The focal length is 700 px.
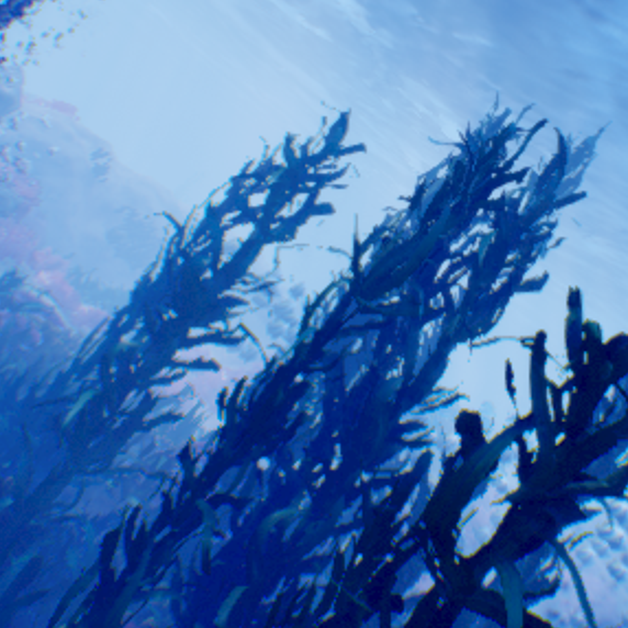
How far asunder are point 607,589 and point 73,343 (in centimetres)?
1934

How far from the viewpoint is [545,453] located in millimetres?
3382

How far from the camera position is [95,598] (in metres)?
5.77

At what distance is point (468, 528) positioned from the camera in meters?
23.2

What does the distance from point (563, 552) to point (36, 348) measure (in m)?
10.9

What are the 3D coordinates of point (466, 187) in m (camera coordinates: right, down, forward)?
(1.10, -0.90, 4.88)

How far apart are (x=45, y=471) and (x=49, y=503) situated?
1984 millimetres

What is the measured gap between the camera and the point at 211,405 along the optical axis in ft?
67.5

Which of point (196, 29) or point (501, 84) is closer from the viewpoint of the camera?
point (501, 84)

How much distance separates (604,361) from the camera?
11.1 feet

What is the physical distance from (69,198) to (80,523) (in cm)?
1687

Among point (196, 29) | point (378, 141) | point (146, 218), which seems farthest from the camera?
point (196, 29)

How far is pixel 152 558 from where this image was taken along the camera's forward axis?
5544mm

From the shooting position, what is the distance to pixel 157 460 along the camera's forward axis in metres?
10.1

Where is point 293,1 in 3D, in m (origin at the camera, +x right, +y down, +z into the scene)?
(-0.97, -13.91, 30.05)

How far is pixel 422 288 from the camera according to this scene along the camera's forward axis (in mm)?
6610

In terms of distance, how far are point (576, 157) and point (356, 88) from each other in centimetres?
2849

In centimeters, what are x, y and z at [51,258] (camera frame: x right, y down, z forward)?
(-639, -168, 1983)

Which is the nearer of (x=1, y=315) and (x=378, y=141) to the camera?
(x=1, y=315)

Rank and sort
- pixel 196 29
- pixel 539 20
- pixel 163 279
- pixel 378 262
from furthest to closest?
1. pixel 196 29
2. pixel 539 20
3. pixel 163 279
4. pixel 378 262

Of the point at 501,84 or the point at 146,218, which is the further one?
the point at 146,218

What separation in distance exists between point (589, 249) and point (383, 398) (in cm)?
3062

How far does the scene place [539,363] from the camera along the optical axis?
335 cm
